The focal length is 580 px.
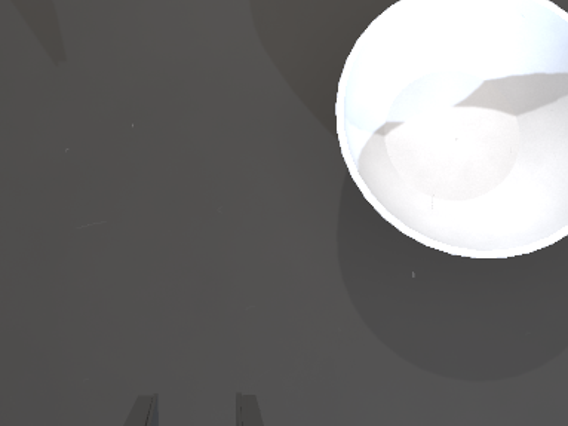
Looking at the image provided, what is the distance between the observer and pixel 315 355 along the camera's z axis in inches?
10.46

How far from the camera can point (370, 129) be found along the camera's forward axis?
0.888ft

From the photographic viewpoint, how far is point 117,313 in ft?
0.858

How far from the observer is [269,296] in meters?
0.267

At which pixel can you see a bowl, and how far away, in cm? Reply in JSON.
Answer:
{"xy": [481, 119], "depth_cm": 28.1}

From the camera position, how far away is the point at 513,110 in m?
0.282

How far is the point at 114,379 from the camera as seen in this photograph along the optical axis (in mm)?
258

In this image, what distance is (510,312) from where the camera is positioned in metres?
0.274

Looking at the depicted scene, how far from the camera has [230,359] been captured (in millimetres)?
263
